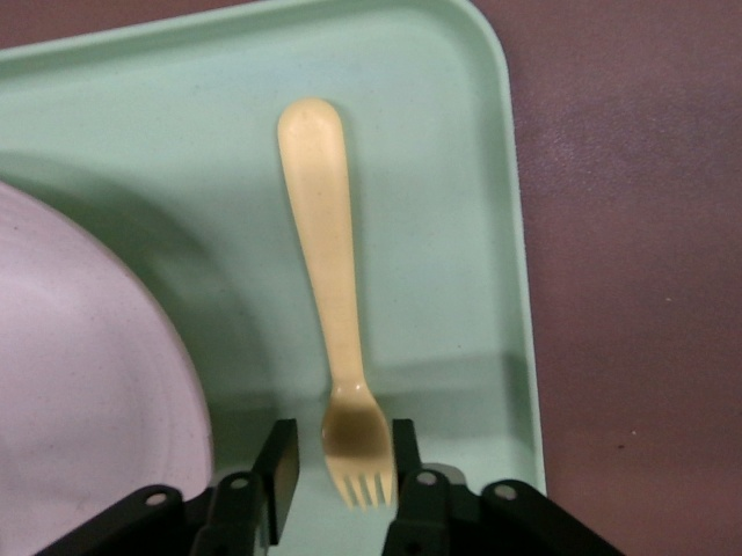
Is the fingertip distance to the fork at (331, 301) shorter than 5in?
yes
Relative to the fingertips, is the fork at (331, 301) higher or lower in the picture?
higher
